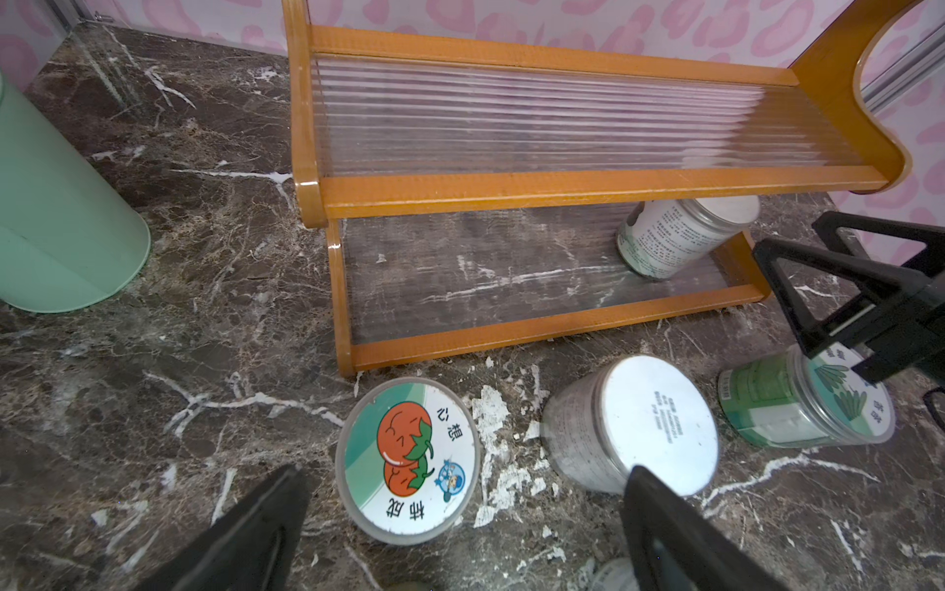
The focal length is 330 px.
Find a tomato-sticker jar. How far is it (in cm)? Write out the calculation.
Position in the image: (408, 454)
Endpoints: (339, 443), (477, 479)
Size in the image = √((477 − 339)² + (479 − 443)²) = 143 px
Real size ≈ 8.1 cm
Distance = focal length × real size ÷ size in the image = 330 × 8.1 ÷ 143 = 18.7 cm
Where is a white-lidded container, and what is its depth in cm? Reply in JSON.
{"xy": [631, 415], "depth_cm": 21.3}
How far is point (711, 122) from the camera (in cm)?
27.7
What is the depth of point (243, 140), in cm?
36.6
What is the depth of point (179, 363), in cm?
26.2
